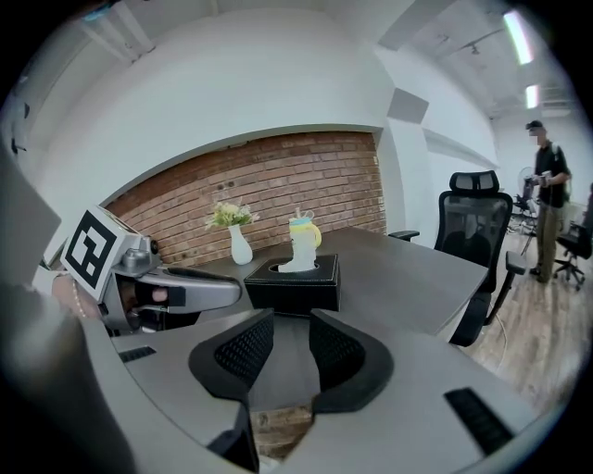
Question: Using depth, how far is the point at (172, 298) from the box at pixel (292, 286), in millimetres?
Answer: 199 mm.

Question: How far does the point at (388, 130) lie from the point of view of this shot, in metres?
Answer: 0.690 m.

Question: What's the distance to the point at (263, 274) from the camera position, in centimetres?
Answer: 31.5 cm.

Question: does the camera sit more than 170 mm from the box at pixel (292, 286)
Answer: Yes.

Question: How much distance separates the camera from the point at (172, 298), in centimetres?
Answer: 10.1 cm.

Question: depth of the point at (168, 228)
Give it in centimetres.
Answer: 75.3 cm.

